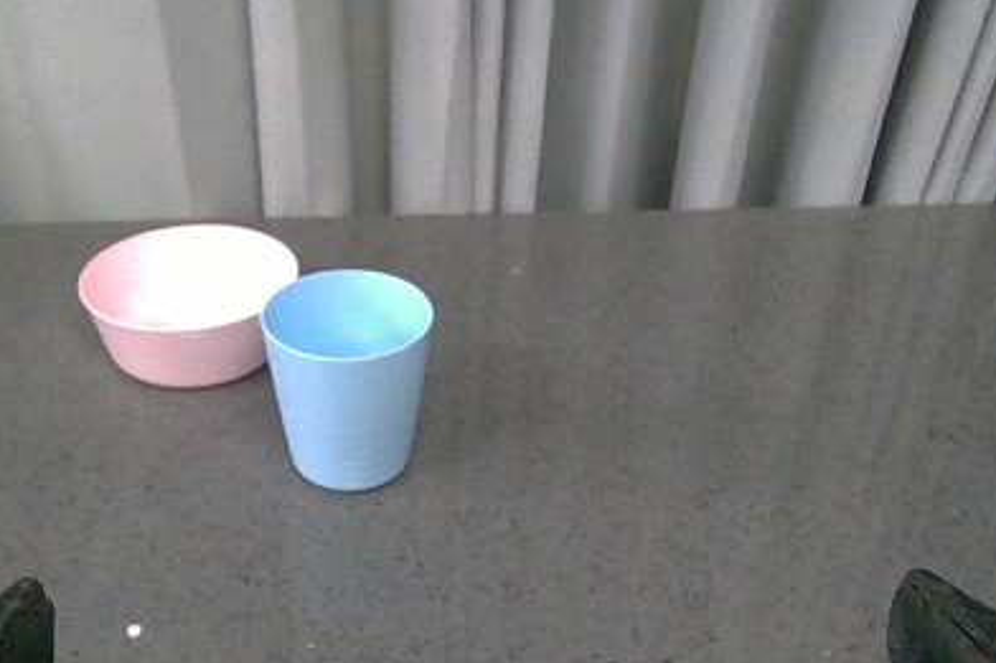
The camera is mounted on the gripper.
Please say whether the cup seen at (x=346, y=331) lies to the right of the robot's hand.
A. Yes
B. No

B.

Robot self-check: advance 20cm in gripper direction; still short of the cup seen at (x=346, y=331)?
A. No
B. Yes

B.

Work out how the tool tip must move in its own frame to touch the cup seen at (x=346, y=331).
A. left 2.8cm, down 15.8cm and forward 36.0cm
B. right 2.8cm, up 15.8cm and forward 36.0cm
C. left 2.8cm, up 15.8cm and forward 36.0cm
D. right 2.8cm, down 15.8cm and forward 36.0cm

A.

